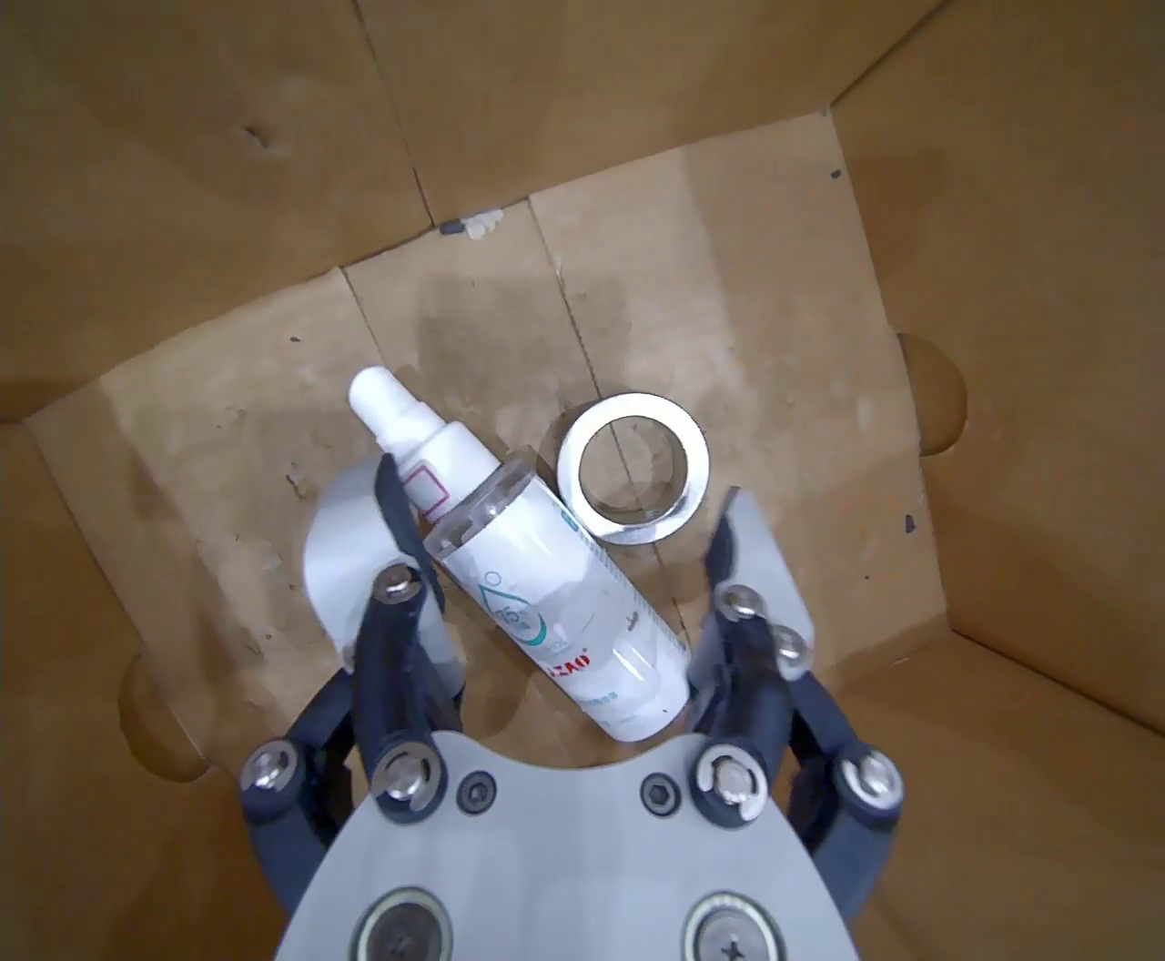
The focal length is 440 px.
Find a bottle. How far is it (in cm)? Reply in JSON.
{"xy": [503, 535], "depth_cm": 11.3}
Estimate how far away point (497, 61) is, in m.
0.08
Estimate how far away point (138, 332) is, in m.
0.12
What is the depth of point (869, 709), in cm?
16.8
